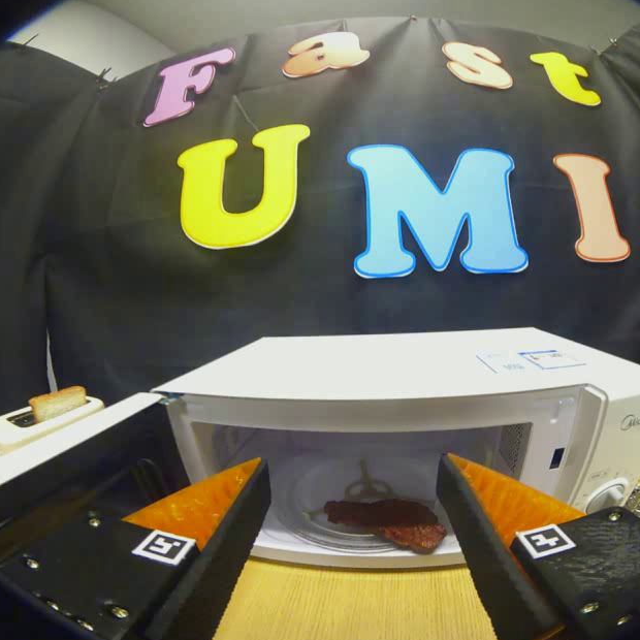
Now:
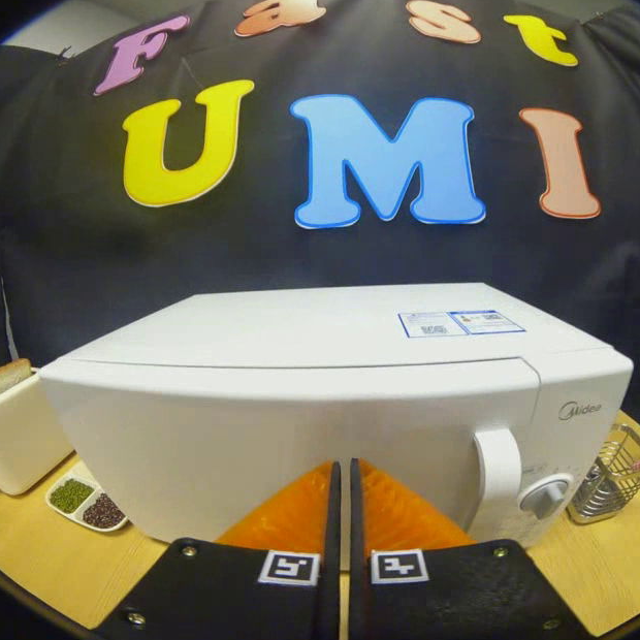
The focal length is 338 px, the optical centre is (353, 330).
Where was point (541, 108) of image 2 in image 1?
[572, 154]
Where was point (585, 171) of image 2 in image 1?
[615, 214]
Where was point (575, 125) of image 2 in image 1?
[603, 168]
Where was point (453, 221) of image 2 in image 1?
[499, 270]
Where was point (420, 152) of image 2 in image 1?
[468, 203]
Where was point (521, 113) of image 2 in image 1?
[555, 159]
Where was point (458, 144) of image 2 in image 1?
[502, 194]
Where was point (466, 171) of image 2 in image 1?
[509, 222]
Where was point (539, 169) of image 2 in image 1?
[573, 216]
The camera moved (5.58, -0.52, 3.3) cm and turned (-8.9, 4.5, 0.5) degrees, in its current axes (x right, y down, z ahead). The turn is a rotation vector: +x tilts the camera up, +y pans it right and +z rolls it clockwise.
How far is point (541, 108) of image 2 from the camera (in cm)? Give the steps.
Match in image 1: (572, 154)
Lens distortion: too large to triangulate
Depth ≈ 47.9 cm
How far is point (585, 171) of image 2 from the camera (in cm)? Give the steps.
Match in image 1: (615, 214)
Lens distortion: too large to triangulate
Depth ≈ 50.4 cm
